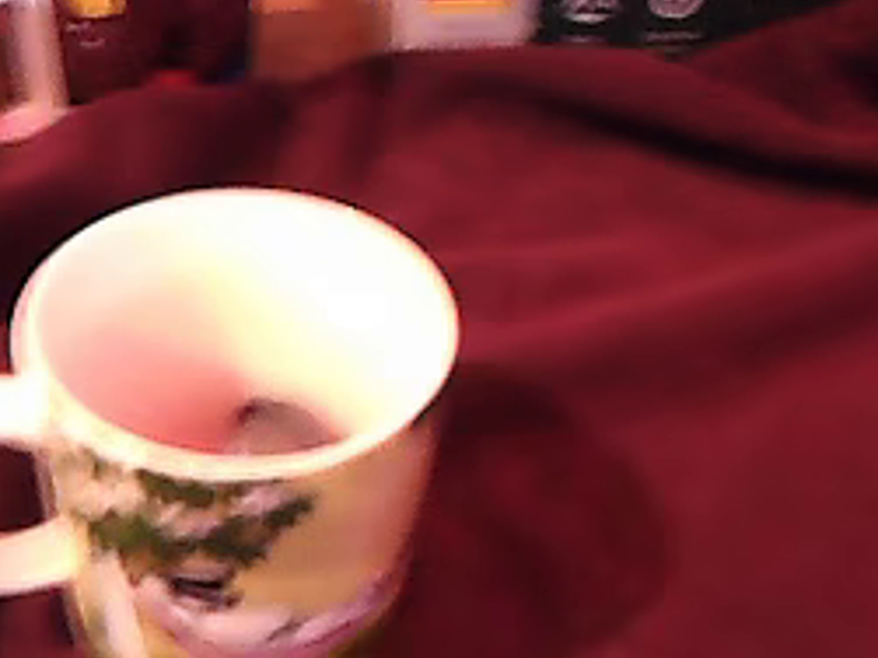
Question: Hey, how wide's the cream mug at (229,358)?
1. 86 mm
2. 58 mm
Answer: 1. 86 mm

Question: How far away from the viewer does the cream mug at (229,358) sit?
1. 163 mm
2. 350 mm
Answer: 2. 350 mm

